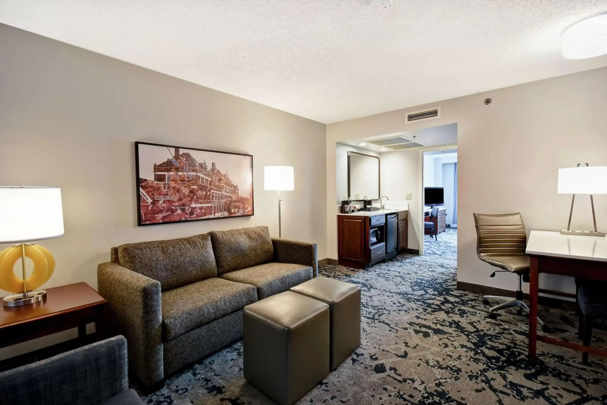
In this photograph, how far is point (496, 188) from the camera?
330 centimetres

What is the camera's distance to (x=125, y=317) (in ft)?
6.11

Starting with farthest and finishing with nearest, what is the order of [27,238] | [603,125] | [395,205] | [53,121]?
[395,205] > [603,125] > [53,121] > [27,238]

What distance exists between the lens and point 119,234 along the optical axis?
2.45m

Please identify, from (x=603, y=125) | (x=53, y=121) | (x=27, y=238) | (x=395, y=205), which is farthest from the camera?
(x=395, y=205)

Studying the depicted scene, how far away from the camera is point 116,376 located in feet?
3.94

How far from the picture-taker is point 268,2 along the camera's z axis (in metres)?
1.73

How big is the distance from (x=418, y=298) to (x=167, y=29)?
357cm

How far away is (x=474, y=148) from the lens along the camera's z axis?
11.2 feet

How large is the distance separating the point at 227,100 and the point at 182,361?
2711 millimetres

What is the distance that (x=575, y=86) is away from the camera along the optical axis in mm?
2838

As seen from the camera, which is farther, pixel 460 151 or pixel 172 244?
pixel 460 151

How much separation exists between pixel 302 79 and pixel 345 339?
2.50 m

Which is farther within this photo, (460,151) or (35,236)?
(460,151)

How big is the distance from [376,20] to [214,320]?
2496 millimetres

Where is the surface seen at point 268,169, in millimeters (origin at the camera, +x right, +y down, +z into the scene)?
(-425, -405, 3344)

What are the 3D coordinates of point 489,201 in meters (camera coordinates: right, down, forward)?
(2.26, -0.01, 3.35)

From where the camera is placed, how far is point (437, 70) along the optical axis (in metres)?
2.72

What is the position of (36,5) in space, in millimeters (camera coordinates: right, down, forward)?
(-1677, -1234, 1726)

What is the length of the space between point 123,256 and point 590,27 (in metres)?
3.85

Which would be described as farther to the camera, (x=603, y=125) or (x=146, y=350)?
(x=603, y=125)

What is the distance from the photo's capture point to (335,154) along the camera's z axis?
15.7 feet

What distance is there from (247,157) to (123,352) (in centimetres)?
256
